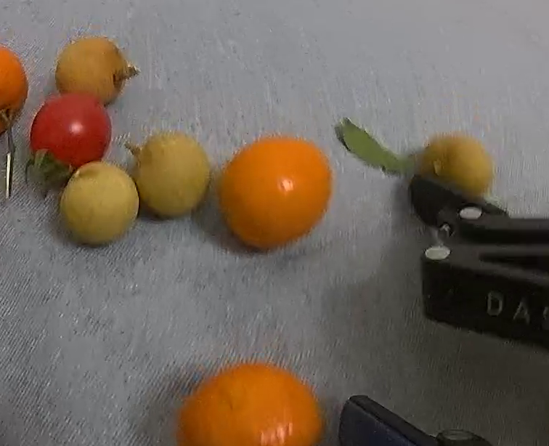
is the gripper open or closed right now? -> It looks open, with a gap between the two black jaws on the right.
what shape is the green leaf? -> It's a narrow oval that tapers toward the ends.
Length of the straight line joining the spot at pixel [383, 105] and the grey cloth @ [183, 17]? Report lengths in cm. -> 9.8 cm
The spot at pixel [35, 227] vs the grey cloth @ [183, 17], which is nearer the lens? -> The spot at pixel [35, 227]
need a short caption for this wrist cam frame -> Small round fruits, one with a leaf, spread on grey fabric beside a black gripper.
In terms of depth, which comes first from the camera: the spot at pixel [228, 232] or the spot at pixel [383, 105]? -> The spot at pixel [228, 232]
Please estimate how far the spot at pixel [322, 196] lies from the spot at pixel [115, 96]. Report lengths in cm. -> 8.7 cm
